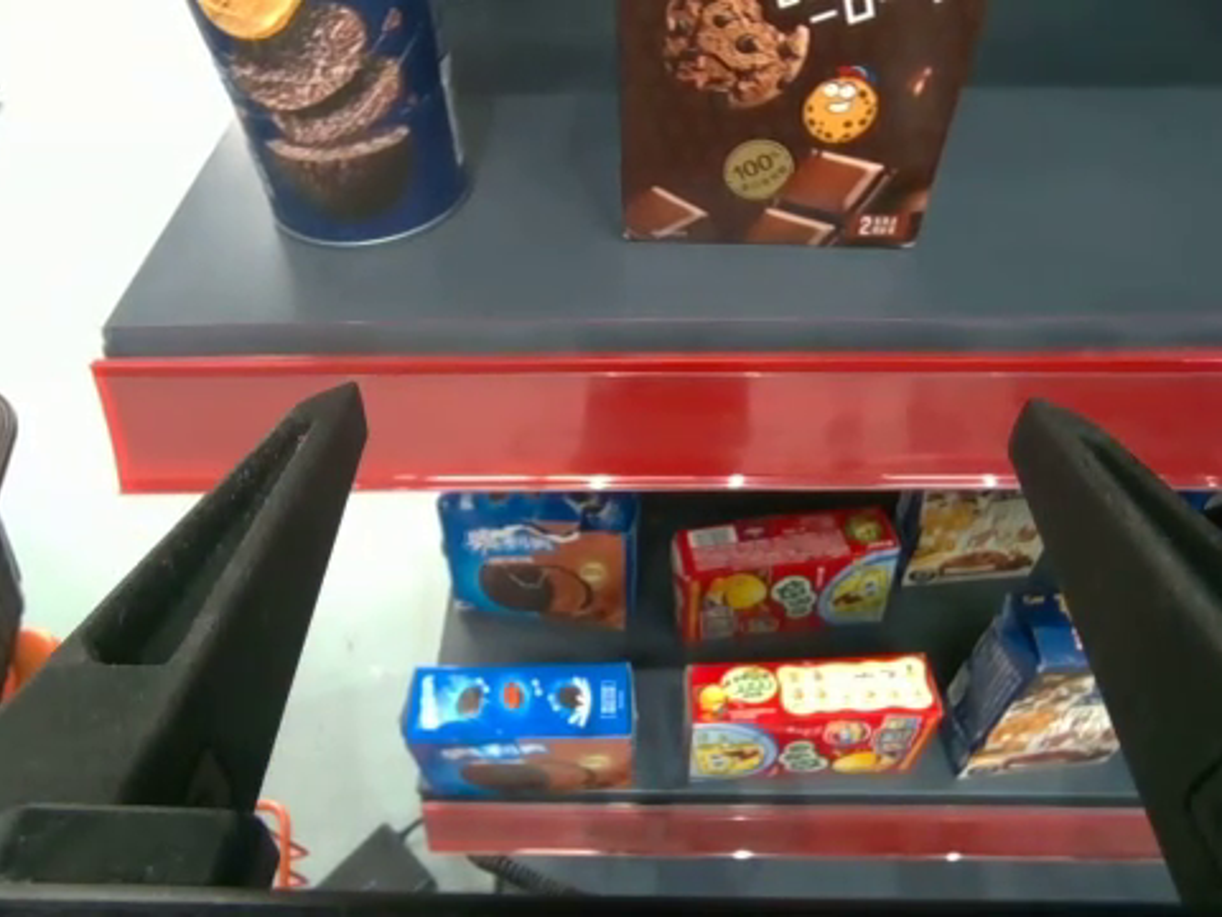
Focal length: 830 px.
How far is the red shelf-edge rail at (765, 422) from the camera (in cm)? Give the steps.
Real size ≈ 3.8 cm
Endpoints: (765, 356), (765, 488)
Size in pixels = 488 − 356 = 132 px
Distance = focal length × real size / size in pixels = 830 × 3.8 / 132 = 23.9 cm
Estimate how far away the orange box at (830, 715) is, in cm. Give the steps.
Real size ≈ 14.1 cm
Endpoints: (691, 722), (940, 711)
Size in pixels = √((940 − 691)² + (722 − 711)²) = 249 px
Distance = focal length × real size / size in pixels = 830 × 14.1 / 249 = 47.0 cm
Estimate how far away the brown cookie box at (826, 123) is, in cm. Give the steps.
Real size ≈ 8.3 cm
Endpoints: (622, 123), (948, 123)
Size in pixels = 948 − 622 = 326 px
Distance = focal length × real size / size in pixels = 830 × 8.3 / 326 = 21.1 cm
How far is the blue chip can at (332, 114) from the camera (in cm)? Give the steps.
Real size ≈ 5.6 cm
Endpoints: (245, 127), (449, 98)
Size in pixels = √((449 − 245)² + (127 − 98)²) = 206 px
Distance = focal length × real size / size in pixels = 830 × 5.6 / 206 = 22.6 cm
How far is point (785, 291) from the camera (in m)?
0.23
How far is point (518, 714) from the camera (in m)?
0.46
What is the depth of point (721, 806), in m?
0.50
